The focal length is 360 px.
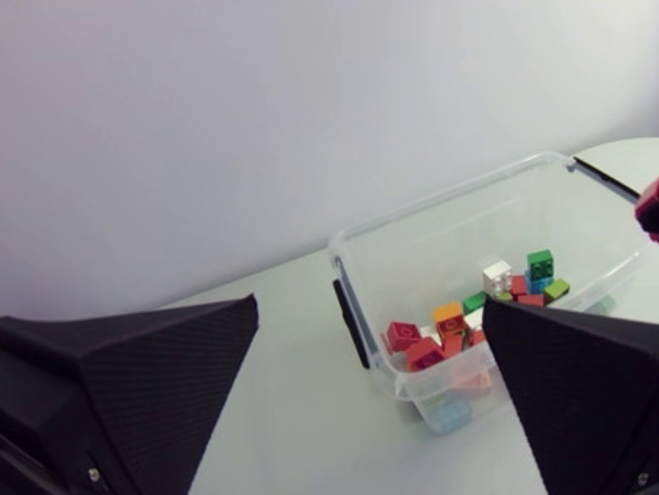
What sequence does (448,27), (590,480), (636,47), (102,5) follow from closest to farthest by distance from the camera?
(590,480) → (102,5) → (448,27) → (636,47)

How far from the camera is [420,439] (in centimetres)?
32.7

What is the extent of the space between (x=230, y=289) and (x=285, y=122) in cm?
30.9

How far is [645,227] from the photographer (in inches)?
5.63

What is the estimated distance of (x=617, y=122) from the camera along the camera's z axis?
618 millimetres

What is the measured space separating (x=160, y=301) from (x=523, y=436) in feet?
2.131

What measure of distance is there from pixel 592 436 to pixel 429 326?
35.6cm

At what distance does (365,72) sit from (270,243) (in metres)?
0.330

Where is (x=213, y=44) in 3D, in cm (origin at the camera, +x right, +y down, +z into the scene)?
(-17.1, -27.8, 42.2)

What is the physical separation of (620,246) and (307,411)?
15.51 inches

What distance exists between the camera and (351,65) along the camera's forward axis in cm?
47.6

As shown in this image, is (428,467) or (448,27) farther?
(448,27)

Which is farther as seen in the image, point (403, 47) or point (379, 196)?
point (379, 196)

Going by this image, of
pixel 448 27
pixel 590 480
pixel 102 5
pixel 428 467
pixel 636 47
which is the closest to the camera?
pixel 590 480

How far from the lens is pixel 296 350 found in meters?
0.478

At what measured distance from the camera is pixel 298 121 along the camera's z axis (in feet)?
1.682

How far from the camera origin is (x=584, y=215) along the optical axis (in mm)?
316

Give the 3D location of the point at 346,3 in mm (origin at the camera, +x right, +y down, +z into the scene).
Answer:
(16, -345, 420)

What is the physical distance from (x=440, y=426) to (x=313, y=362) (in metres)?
0.194

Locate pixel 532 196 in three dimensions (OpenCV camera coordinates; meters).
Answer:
(0.237, -0.056, 0.363)

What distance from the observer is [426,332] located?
39.0 centimetres

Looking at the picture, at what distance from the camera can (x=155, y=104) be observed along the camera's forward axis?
1.482ft

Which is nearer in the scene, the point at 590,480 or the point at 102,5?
the point at 590,480
